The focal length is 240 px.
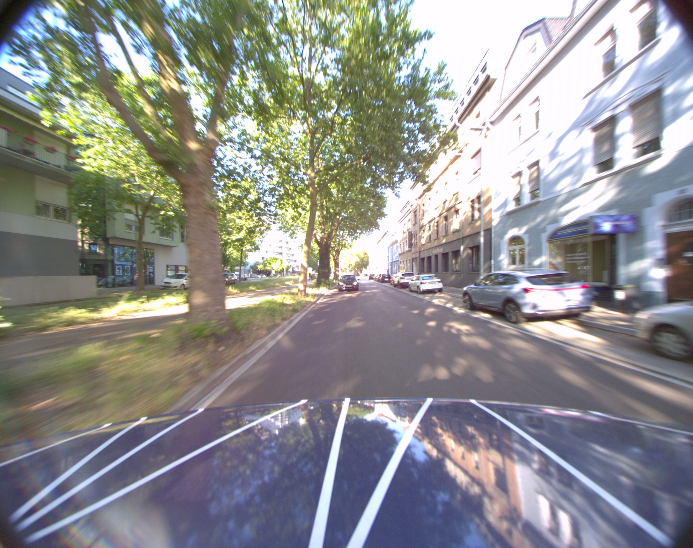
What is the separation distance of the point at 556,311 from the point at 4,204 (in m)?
27.6

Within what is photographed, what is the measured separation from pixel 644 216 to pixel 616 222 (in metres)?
0.73

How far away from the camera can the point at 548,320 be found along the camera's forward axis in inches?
258

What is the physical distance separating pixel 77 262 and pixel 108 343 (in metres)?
20.4

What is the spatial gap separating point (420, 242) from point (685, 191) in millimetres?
26014

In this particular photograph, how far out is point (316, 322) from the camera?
8598mm

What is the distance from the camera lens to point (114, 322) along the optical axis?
7067 millimetres

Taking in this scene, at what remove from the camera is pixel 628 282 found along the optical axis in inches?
325

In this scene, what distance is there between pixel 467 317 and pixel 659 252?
584 cm

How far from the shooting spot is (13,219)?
48.7 ft

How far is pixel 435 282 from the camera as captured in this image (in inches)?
685

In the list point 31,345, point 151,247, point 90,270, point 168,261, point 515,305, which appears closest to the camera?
point 31,345

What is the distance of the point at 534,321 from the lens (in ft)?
21.9

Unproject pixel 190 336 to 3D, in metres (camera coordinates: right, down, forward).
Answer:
(-2.74, 1.04, 4.23)

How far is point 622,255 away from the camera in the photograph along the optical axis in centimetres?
843

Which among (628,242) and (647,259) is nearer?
(647,259)

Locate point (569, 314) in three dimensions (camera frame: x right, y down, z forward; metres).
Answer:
(5.85, 1.00, 6.44)

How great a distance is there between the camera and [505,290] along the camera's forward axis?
778 cm

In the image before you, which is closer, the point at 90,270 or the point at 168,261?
the point at 168,261

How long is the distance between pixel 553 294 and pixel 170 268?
3815cm

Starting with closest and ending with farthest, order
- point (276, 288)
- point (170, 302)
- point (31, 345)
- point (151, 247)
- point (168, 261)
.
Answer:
point (31, 345)
point (170, 302)
point (276, 288)
point (151, 247)
point (168, 261)

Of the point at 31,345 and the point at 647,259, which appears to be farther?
the point at 647,259

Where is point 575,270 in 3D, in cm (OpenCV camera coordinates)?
(1133, -31, 1212)
